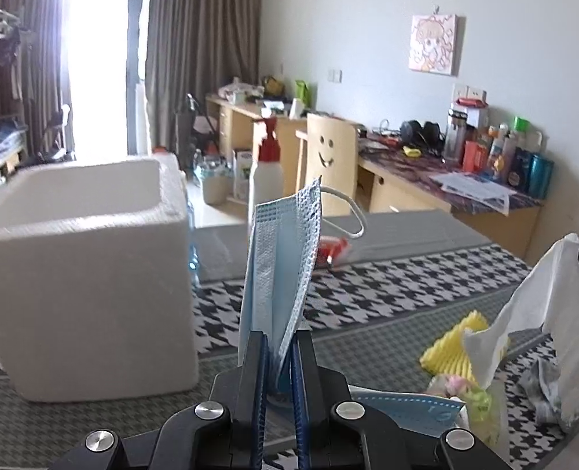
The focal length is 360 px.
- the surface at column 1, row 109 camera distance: 2.45 metres
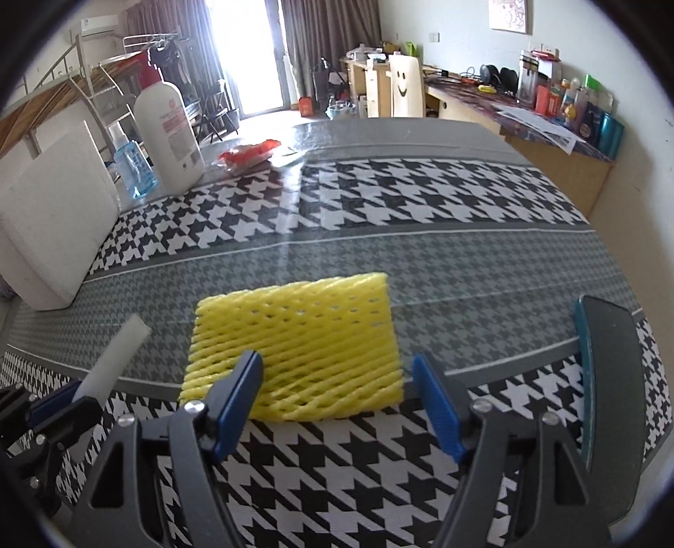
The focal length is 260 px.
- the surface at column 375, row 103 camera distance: 1.32 metres
